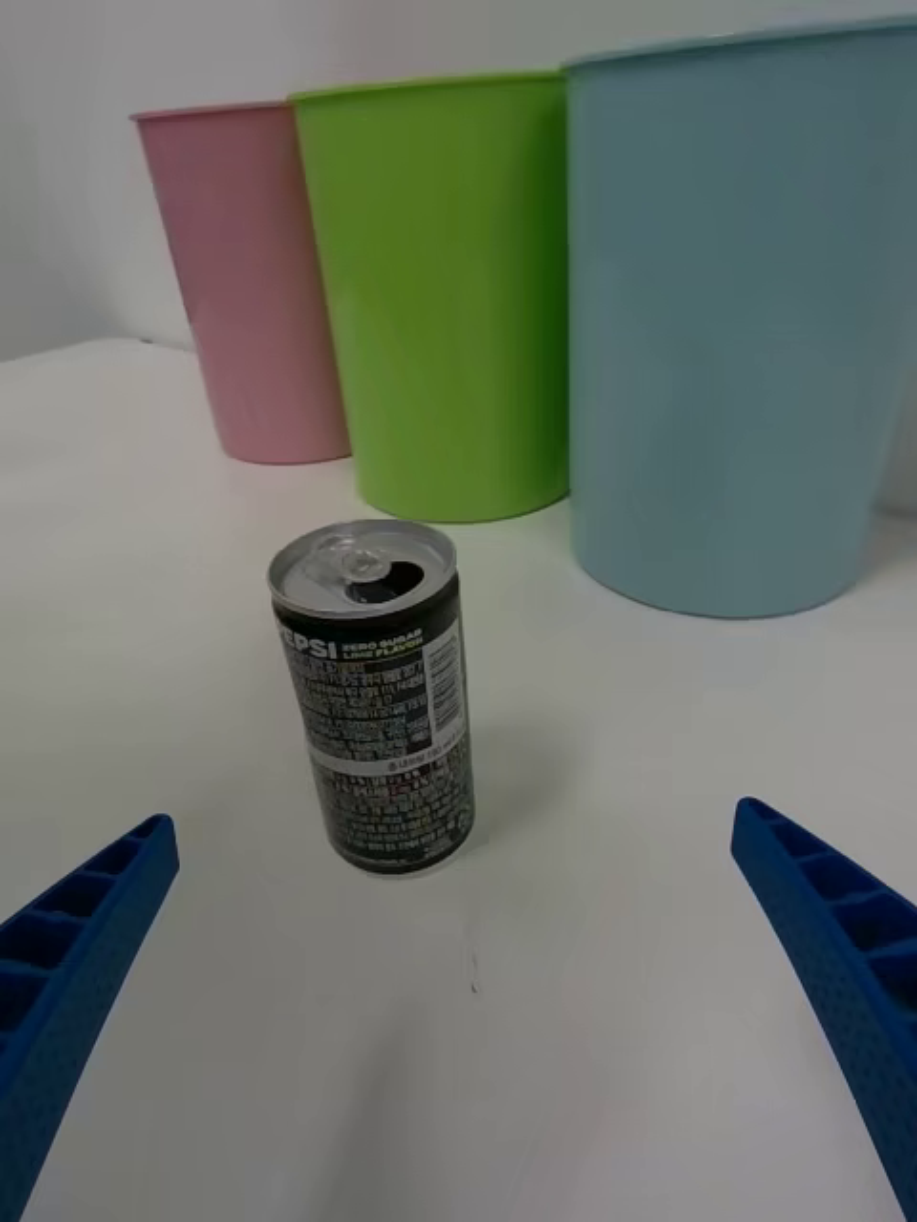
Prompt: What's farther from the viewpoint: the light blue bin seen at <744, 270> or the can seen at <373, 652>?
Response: The light blue bin

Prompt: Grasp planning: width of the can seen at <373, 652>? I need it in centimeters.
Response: ~4.8 centimeters

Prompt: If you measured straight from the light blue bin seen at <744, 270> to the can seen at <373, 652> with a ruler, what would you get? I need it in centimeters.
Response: ~20.2 centimeters

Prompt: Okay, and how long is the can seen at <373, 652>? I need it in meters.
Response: ~0.113 meters

